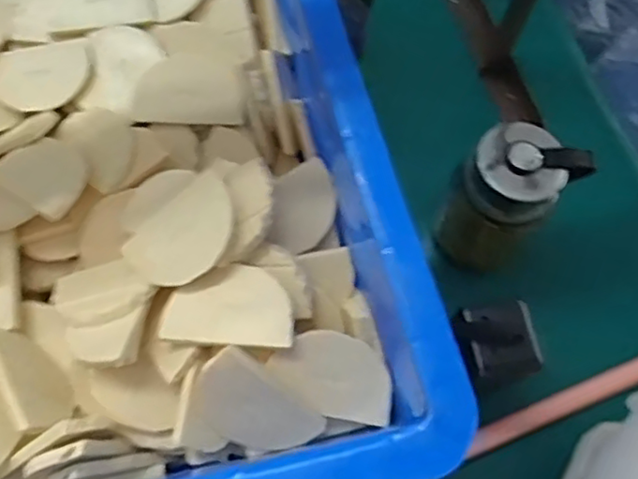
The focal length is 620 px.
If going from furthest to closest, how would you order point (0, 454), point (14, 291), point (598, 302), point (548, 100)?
point (548, 100) → point (598, 302) → point (14, 291) → point (0, 454)

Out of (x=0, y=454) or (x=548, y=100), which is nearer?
(x=0, y=454)

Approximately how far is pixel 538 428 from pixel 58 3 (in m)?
0.494

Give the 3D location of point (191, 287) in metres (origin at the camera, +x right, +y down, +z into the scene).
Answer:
(-0.069, 0.024, 0.338)

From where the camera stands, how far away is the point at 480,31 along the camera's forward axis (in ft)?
2.155

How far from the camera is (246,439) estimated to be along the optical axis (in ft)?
1.108

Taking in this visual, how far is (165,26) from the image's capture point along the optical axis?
38.6 cm

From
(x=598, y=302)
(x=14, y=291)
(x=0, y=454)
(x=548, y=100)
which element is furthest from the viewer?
(x=548, y=100)

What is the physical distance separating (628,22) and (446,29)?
21.23 inches

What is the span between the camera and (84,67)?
1.268 ft

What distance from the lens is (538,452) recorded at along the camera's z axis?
0.540 metres

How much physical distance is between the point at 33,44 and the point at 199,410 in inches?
9.98

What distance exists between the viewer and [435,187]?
631 millimetres

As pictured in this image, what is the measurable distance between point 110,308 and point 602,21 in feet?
3.208

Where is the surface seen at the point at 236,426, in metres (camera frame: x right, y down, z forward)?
(-0.043, 0.094, 0.334)

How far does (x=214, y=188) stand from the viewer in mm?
329

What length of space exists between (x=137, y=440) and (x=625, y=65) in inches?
39.10

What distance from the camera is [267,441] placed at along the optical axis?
34.0cm

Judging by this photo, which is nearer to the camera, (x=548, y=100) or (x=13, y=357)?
(x=13, y=357)

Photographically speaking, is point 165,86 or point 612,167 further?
point 612,167

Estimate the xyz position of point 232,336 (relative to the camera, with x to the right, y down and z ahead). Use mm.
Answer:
(-45, 48, 325)

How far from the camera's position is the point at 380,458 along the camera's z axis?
27.1 cm

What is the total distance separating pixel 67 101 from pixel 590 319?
18.62 inches
